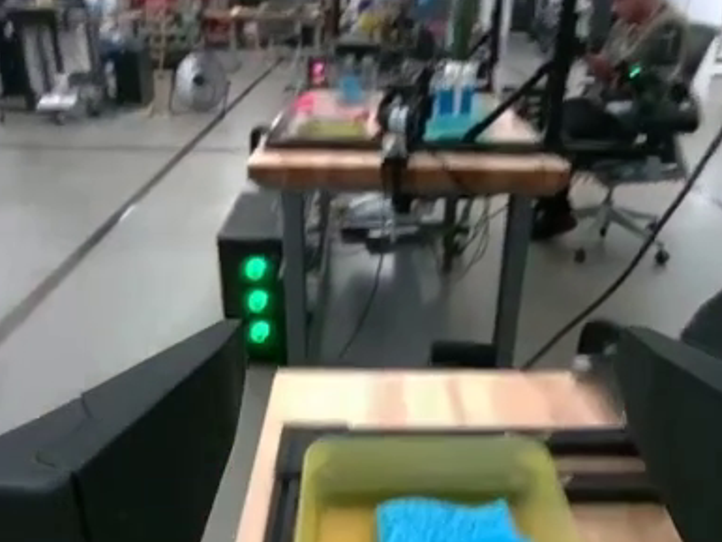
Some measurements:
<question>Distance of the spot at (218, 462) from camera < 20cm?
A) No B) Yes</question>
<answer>B)</answer>
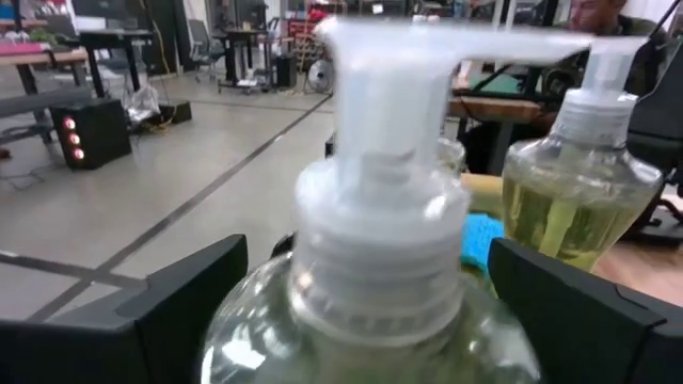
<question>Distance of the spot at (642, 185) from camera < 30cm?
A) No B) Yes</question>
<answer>B)</answer>
